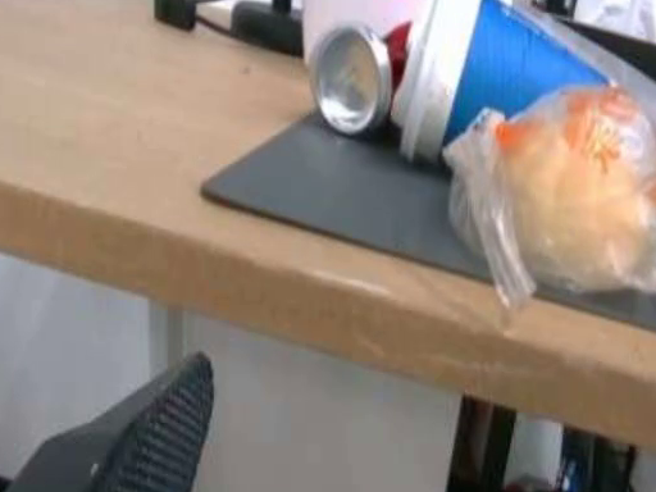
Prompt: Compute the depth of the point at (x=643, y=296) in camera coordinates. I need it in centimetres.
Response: 23.3 cm

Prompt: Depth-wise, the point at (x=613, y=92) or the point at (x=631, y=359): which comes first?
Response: the point at (x=631, y=359)

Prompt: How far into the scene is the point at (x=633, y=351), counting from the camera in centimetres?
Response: 20.1 cm

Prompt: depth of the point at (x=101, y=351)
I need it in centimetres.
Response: 103.8 cm

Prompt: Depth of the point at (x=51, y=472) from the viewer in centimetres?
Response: 8.8 cm

